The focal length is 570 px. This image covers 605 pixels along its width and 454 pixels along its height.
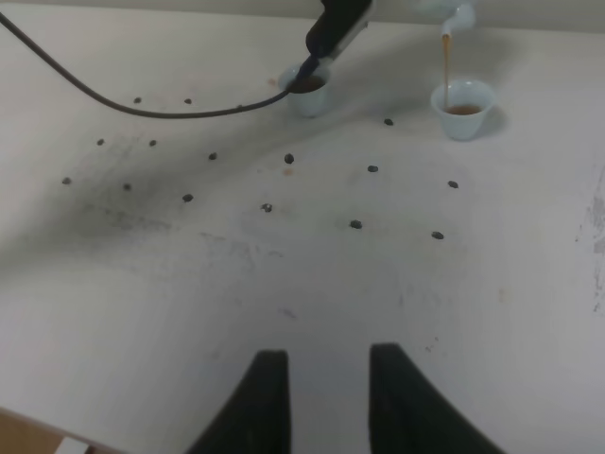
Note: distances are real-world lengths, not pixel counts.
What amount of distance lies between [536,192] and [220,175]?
0.303 m

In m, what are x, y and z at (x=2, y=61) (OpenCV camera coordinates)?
(-0.418, -0.231, 0.803)

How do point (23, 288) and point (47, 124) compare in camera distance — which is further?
point (47, 124)

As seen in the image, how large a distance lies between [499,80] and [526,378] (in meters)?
0.592

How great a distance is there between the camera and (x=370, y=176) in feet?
1.849

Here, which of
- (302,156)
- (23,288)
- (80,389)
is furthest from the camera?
(302,156)

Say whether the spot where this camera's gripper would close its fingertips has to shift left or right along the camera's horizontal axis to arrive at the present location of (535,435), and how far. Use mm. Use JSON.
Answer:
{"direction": "right", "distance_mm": 40}

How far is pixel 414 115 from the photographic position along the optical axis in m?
0.619

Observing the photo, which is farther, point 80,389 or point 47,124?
point 47,124

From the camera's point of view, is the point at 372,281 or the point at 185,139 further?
the point at 185,139

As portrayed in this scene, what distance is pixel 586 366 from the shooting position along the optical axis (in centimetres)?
40.5

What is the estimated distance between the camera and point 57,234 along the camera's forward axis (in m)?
0.558

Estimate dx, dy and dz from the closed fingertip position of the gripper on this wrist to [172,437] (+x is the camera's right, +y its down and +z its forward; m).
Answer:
(-0.095, 0.116, 0.285)

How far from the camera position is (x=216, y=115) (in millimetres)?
658

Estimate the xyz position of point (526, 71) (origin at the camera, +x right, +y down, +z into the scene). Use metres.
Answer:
(0.247, -0.175, 0.648)

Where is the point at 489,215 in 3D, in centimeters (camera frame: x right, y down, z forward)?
(16.3, -1.1, 51.1)

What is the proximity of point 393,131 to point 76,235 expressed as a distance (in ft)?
1.095

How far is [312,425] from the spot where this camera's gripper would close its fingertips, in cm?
29.9

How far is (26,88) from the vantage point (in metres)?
0.745

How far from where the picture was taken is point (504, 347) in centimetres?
42.3

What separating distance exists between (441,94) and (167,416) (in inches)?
15.73

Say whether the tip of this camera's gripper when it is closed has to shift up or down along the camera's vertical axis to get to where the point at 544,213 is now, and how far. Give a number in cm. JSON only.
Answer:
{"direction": "up", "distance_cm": 4.3}

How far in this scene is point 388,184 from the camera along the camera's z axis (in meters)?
0.552

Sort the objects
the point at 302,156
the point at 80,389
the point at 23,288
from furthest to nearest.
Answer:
the point at 302,156 → the point at 23,288 → the point at 80,389

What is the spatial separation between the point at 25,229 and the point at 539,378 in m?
0.561

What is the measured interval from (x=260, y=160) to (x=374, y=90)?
0.163 metres

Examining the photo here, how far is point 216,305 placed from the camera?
0.479m
